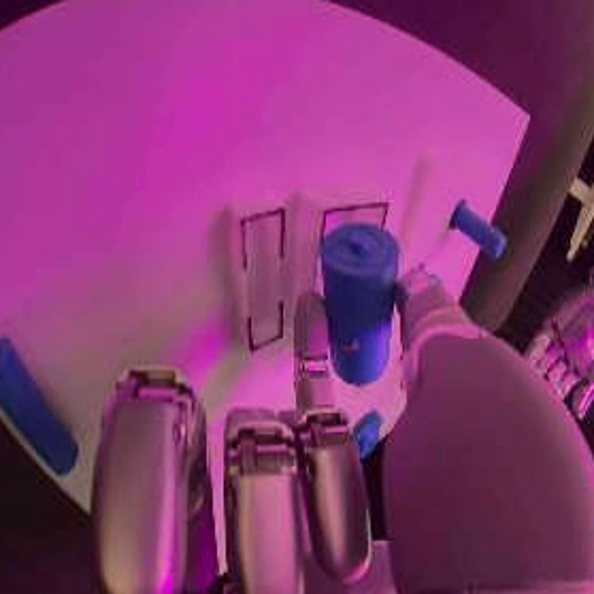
### Could you check if the spot at pixel (218, 152) is closer to the camera than 17 cm?
yep

### does the board seen at (143, 128) exceed 20 cm in distance from the camera
nope

### How far is the board seen at (143, 128) to the spot at pixel (418, 94)?
13.1 cm

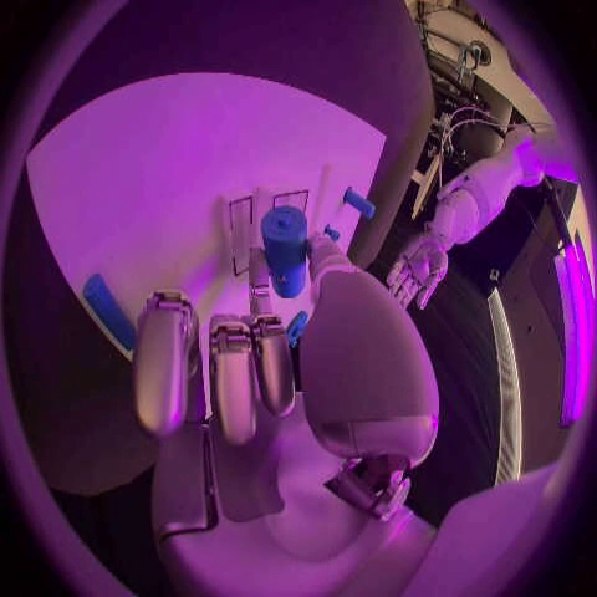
### Could you check if the spot at pixel (146, 284) is closer to the camera than 5 cm?
nope

### does the spot at pixel (241, 167) exceed 20 cm in distance from the camera
nope

### How far is the spot at pixel (301, 183) to the spot at pixel (292, 168)?
1.9 cm

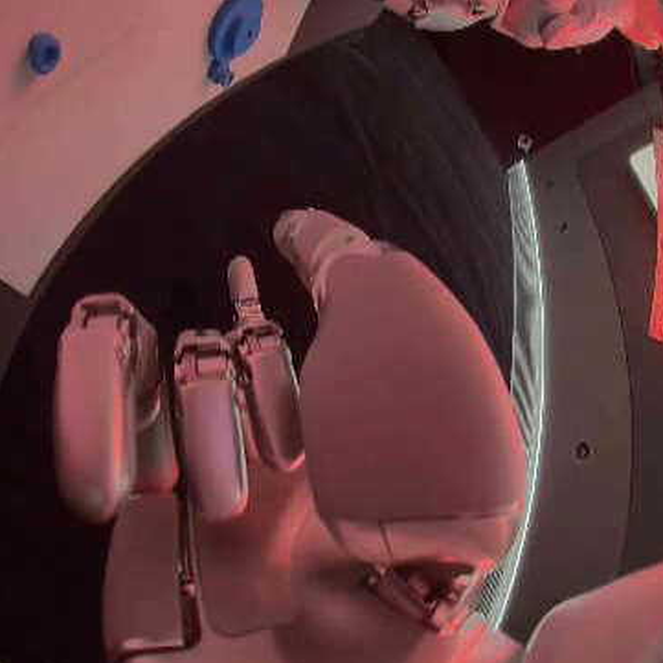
### Could you check if the spot at pixel (483, 294) is closer to the camera than 200 cm?
yep

### does the spot at pixel (136, 123) exceed 9 cm in distance from the camera
yep

### How far is the spot at pixel (142, 123) to the spot at pixel (142, 204)?
6.7 cm

